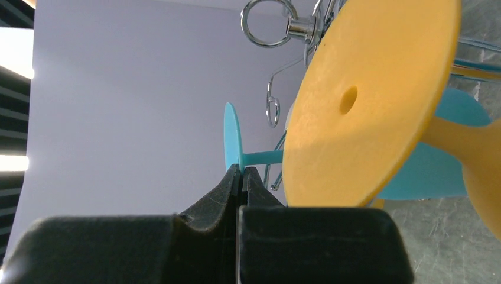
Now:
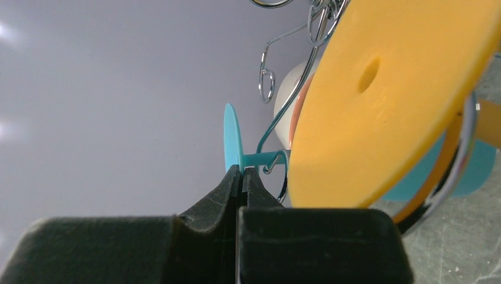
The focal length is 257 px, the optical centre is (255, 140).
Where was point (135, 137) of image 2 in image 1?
[150, 168]
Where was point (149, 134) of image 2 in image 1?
[163, 164]
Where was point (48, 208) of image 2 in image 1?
hidden
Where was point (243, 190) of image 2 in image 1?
on the gripper
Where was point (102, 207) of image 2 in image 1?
hidden
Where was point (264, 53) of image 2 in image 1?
[269, 83]
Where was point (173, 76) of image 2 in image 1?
[185, 109]
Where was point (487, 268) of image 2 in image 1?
out of view
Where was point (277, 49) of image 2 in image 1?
[282, 78]
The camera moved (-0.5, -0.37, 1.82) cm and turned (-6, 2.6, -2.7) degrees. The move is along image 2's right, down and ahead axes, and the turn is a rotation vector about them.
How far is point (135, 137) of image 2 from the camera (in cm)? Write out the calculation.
Same point in image 1: (150, 168)
Lens distortion: small
Corrected for the turn = (150, 168) rotated by (6, -2.6, 2.7) degrees = (136, 136)
Shift in x = 136 − 135 = 1 px, too small to triangulate
Estimated depth ≈ 60.6 cm
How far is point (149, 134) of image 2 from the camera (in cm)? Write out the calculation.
Same point in image 1: (163, 164)
Lens distortion: small
Corrected for the turn = (163, 164) rotated by (6, -2.6, 2.7) degrees = (150, 133)
Shift in x = 150 − 149 = 1 px, too small to triangulate
Estimated depth ≈ 60.9 cm
